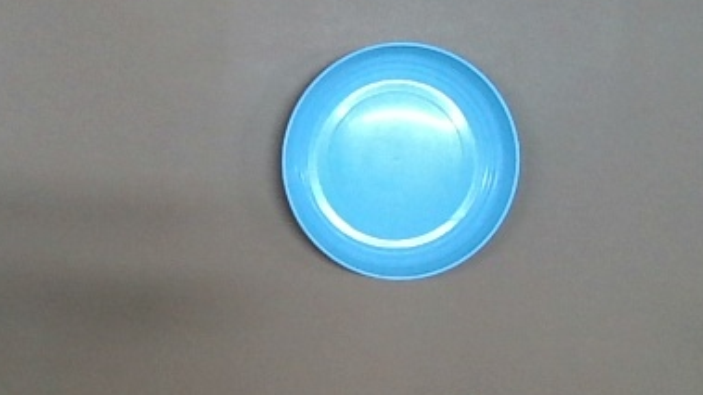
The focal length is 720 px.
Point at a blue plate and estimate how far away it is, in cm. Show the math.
Pixel: (399, 145)
Opposite edges: (282, 161), (518, 161)
Apparent size = 518 - 282 = 236 px
True size ≈ 19.6 cm
Depth = focal length · true size / apparent size = 720 · 19.6 / 236 = 59.8 cm
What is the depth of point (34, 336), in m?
0.623
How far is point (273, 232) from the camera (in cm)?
62.0
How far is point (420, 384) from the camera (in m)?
0.627
